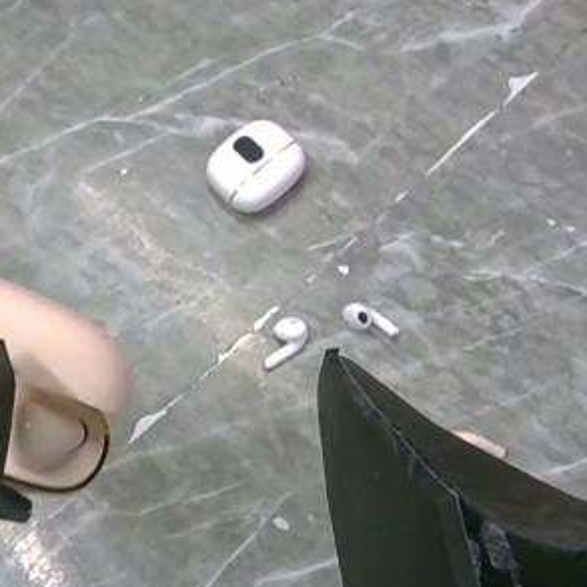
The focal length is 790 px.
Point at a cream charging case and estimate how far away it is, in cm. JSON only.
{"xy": [257, 165], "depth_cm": 44.4}
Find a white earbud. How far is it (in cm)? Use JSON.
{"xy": [291, 331], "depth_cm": 42.5}
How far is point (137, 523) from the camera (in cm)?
40.9
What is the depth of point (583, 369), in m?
0.417
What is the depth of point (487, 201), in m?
0.451
